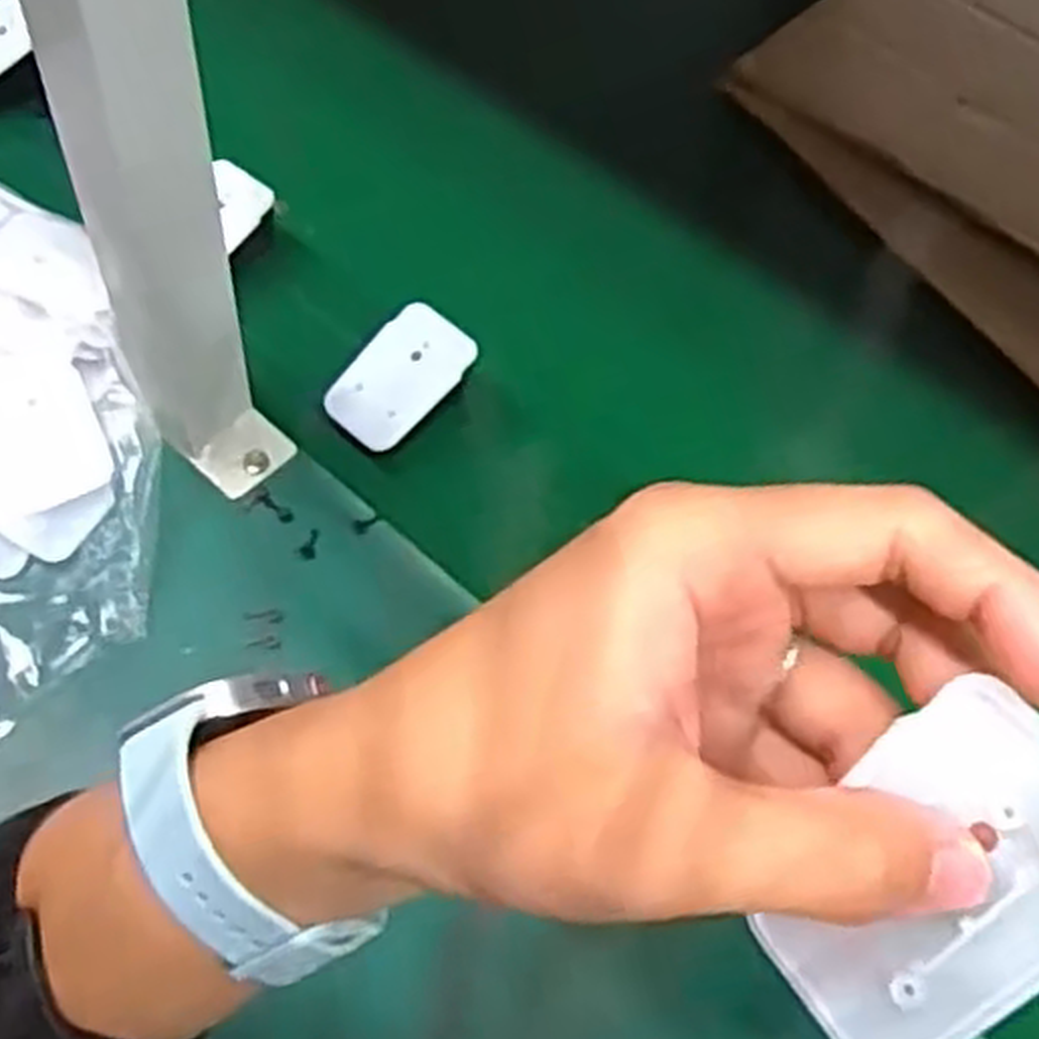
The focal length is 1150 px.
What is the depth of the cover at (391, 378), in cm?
52.8
